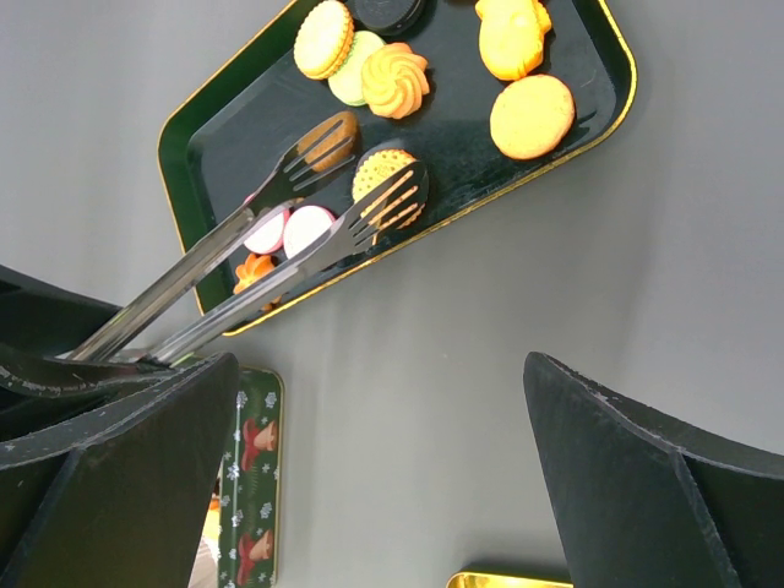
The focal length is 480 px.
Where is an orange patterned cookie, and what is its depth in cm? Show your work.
Pixel: (396, 85)
Endpoints: (392, 44), (398, 117)
Apparent span = √((398 − 392)² + (117 − 44)²) = 73 px
True span ≈ 4.1 cm
Depth = focal length × true span ÷ apparent span = 480 × 4.1 ÷ 73 = 27.0 cm
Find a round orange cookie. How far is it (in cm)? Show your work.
Pixel: (532, 115)
Endpoints: (490, 116), (573, 116)
Apparent span = 573 − 490 = 83 px
True span ≈ 4.2 cm
Depth = focal length × true span ÷ apparent span = 480 × 4.2 ÷ 83 = 24.3 cm
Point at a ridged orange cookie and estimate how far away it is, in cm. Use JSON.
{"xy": [322, 45], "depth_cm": 30.3}
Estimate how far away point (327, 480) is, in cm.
33.2
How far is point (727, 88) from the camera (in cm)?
21.7
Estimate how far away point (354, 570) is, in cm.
32.3
